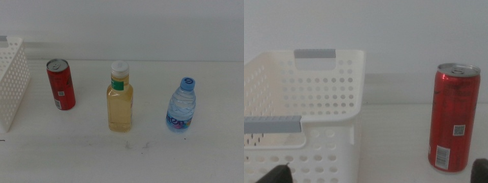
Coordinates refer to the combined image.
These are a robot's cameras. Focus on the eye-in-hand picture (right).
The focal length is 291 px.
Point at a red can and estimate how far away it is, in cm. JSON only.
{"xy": [454, 118], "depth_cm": 36.4}
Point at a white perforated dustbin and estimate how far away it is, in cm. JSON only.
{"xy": [276, 130], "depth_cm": 26.8}
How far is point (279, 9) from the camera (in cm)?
55.8
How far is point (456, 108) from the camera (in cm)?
35.7
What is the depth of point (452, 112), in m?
0.361
